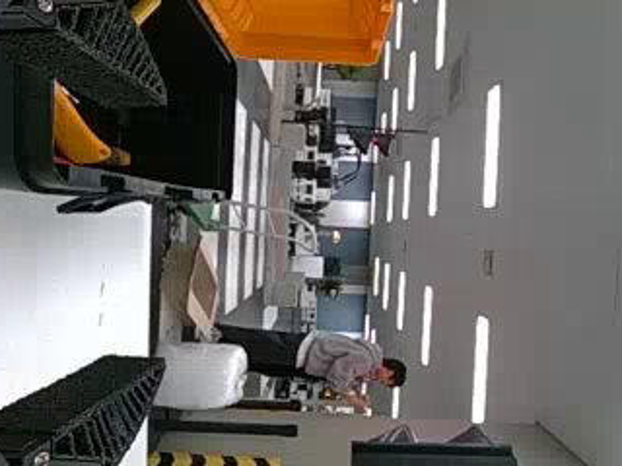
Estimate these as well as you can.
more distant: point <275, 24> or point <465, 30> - point <465, 30>
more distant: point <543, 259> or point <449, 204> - point <449, 204>
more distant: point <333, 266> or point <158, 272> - point <333, 266>
